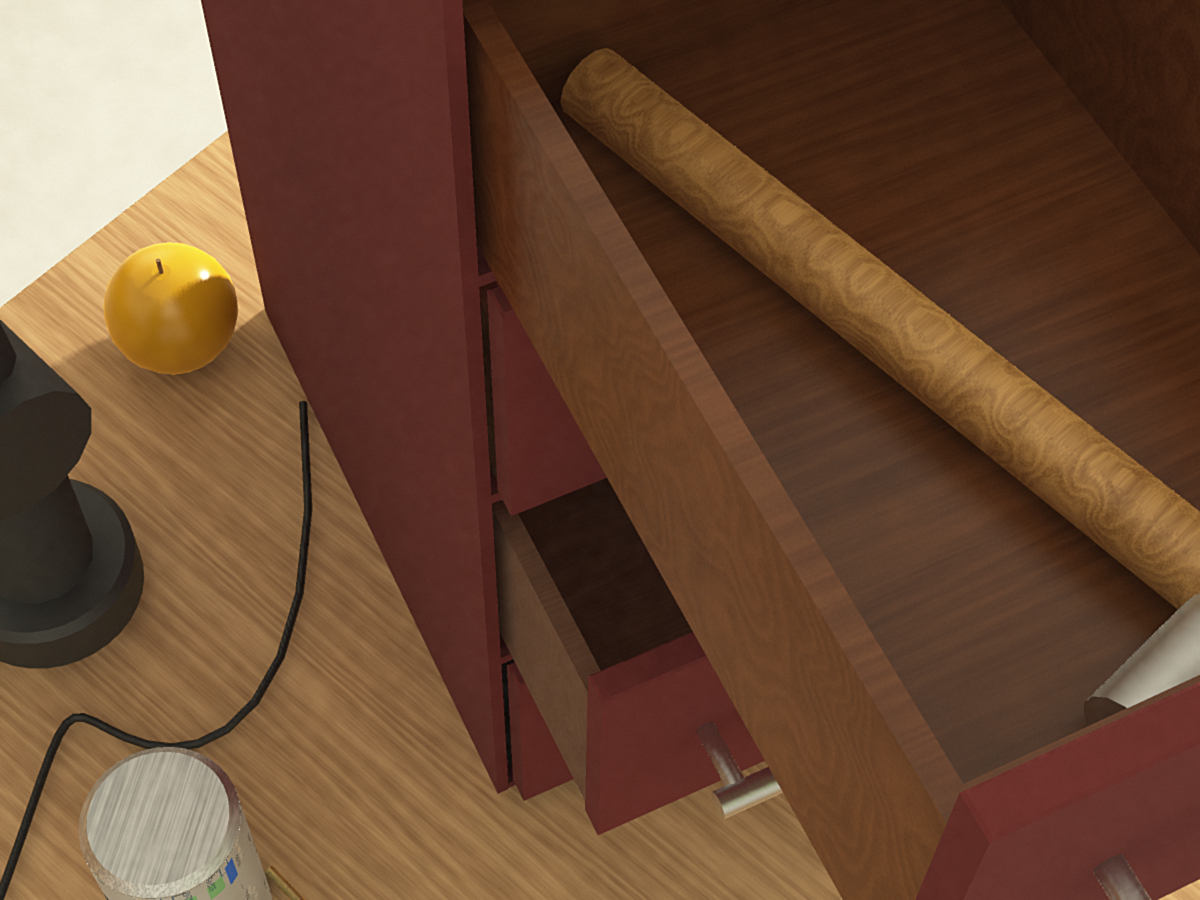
What is the direct line distance between the can at (169,831) and the surface at (764,635)?
=> Looks like 410 millimeters.
Let me know whether the surface at (345,138) is farther from the camera than 400 millimeters. True or false?
=> True
What distance separates the can at (169,831) from the camera?
=> 854 millimeters, roughly.
Which of the surface at (764,635) and the surface at (516,454) is the camera farther from?
=> That would be the surface at (516,454).
In this picture, how far from the camera is the surface at (602,492)?
=> About 918 millimeters from the camera.
